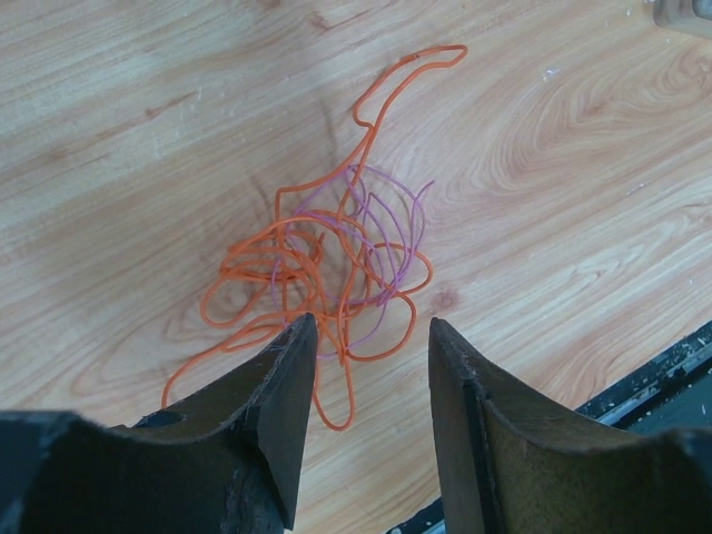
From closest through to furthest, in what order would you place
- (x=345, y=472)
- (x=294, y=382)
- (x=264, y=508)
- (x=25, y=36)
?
1. (x=264, y=508)
2. (x=294, y=382)
3. (x=25, y=36)
4. (x=345, y=472)

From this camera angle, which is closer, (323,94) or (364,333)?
(323,94)

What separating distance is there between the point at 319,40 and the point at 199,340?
0.138 metres

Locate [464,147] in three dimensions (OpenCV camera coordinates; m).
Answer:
(0.052, -0.057, 0.229)

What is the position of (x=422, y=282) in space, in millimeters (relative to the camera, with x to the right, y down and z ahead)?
(33, 8, 241)

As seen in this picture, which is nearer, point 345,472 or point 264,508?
point 264,508

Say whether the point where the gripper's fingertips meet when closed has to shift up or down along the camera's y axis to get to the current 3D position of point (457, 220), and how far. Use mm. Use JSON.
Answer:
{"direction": "up", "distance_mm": 42}

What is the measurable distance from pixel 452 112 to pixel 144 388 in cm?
18.6

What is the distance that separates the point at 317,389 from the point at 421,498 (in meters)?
0.102

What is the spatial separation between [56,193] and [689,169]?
324 mm

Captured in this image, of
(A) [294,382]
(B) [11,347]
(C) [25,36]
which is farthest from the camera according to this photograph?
(B) [11,347]

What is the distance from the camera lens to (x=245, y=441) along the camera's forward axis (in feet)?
0.218

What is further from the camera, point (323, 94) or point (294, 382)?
point (323, 94)

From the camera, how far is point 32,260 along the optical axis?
0.188 metres

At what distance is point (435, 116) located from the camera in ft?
0.724

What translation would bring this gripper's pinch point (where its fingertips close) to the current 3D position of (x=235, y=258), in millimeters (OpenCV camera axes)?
(-57, -22, 61)

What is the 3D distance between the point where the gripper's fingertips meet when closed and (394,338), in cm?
9.8

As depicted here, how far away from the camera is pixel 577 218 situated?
259mm

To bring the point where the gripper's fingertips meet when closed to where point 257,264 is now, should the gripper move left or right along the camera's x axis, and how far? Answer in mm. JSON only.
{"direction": "left", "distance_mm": 48}

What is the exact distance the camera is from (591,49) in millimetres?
235

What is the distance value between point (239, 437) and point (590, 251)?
0.831 feet

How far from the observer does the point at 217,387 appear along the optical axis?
0.299 feet

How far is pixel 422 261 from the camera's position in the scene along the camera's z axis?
0.780 ft

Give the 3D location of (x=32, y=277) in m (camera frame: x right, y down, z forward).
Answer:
(-0.125, 0.004, 0.190)

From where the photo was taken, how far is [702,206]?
28.5 cm

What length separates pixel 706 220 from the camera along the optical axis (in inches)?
11.40

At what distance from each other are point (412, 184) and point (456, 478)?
153mm
